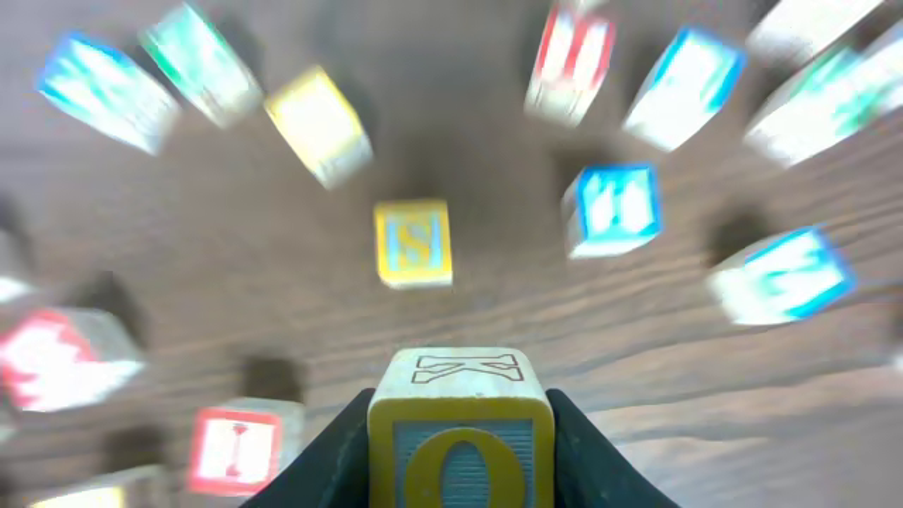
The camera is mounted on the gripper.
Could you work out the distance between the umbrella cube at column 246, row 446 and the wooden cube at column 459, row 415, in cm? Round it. About 14 cm.
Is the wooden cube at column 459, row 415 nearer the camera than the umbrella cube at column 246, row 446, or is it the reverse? The wooden cube.
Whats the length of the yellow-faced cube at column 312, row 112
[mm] About 48 mm.
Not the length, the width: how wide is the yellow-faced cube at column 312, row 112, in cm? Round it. About 3 cm.
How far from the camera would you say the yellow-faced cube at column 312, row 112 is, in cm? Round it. About 20 cm.
